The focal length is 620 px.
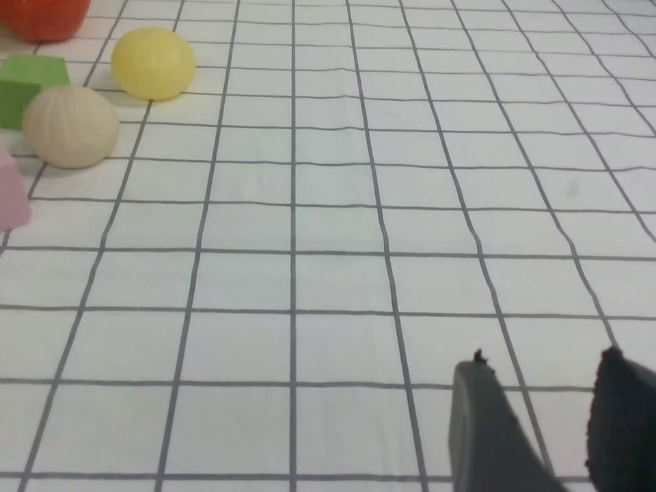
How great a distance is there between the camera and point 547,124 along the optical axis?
1.379 feet

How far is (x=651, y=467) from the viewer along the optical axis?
96 millimetres

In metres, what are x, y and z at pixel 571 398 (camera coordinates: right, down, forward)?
(0.100, 0.063, 0.261)

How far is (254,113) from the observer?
1.348 feet

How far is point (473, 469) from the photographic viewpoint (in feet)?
0.272

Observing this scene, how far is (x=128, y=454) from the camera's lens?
0.753 feet

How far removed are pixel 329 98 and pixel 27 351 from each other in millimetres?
259

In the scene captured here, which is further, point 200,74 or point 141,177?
point 200,74

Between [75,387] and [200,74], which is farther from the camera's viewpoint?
[200,74]

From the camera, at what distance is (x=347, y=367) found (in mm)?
265

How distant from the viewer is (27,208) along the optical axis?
1.024 ft

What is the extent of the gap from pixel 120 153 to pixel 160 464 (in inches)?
8.11

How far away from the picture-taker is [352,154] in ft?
1.256

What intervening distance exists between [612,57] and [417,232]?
0.915 feet

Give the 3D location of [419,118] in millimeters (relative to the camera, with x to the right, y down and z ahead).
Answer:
(61, -85, 418)

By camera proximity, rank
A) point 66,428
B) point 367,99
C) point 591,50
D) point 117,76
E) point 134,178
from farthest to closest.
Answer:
point 591,50 > point 367,99 > point 117,76 > point 134,178 > point 66,428

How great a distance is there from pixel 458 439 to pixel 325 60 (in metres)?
0.413

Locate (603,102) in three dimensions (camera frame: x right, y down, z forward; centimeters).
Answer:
(19.1, -10.0, 44.6)

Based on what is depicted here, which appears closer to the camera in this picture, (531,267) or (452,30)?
(531,267)

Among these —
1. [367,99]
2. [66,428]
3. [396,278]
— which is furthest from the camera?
[367,99]

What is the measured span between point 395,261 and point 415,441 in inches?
3.94

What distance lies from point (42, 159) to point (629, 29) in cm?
47.4

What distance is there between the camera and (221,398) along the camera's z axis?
0.250m
